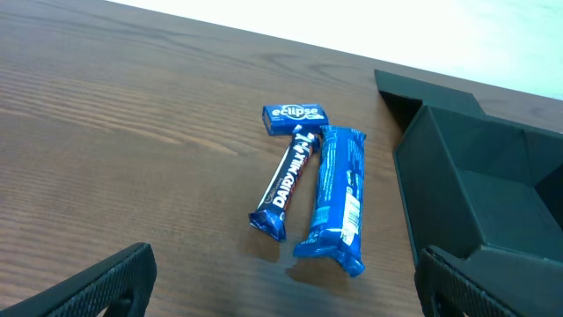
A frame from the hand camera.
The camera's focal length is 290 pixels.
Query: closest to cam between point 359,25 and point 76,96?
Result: point 76,96
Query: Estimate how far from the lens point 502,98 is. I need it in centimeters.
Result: around 57.4 cm
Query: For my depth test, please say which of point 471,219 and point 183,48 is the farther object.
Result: point 183,48
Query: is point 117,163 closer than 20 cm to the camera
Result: no
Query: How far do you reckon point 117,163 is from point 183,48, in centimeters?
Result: around 26.0 cm
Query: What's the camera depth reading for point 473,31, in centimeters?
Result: around 55.1 cm
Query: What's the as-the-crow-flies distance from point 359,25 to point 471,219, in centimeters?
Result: around 46.2 cm
